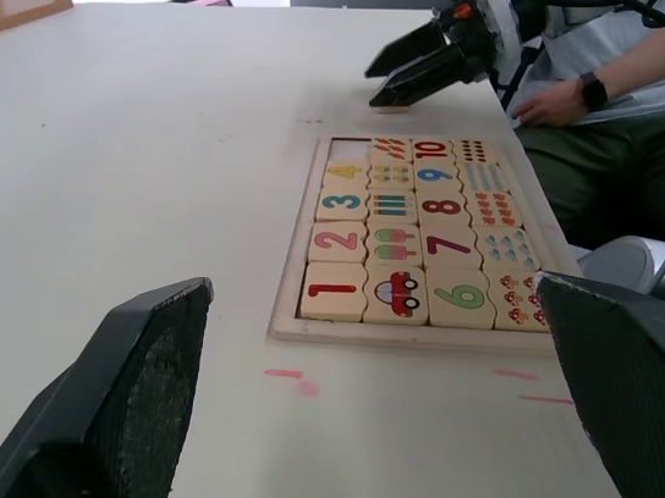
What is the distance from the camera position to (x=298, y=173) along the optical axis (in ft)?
1.028

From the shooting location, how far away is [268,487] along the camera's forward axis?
15.3cm

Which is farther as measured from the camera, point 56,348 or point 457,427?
point 56,348

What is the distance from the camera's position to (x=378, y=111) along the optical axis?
15.67 inches

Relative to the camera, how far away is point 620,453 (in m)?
0.075

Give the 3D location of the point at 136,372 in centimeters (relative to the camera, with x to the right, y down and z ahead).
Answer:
(-2.7, 1.7, 6.5)

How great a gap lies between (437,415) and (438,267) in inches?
3.08

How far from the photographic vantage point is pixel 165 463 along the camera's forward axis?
7.5cm

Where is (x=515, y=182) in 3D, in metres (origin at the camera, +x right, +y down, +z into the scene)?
(0.114, -0.042, 0.301)

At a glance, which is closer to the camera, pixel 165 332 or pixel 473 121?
pixel 165 332

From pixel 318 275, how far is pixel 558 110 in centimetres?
89.7

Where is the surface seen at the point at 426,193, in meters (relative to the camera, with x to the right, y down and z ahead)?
(0.055, -0.033, 0.287)

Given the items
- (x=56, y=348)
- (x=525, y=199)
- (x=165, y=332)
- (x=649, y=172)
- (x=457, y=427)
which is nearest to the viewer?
(x=165, y=332)

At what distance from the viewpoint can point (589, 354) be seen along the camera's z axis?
0.274 feet

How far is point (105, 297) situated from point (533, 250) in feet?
0.680

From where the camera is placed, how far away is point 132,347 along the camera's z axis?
6.6cm

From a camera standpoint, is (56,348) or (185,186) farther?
(185,186)

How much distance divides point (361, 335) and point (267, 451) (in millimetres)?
61

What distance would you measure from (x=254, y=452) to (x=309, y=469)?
0.064 ft

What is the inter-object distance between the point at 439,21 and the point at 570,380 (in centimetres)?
35.9

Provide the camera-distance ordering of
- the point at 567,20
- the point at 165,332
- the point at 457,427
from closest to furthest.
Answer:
the point at 165,332 < the point at 457,427 < the point at 567,20

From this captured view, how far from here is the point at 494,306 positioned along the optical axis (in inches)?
8.34

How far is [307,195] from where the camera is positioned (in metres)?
0.290
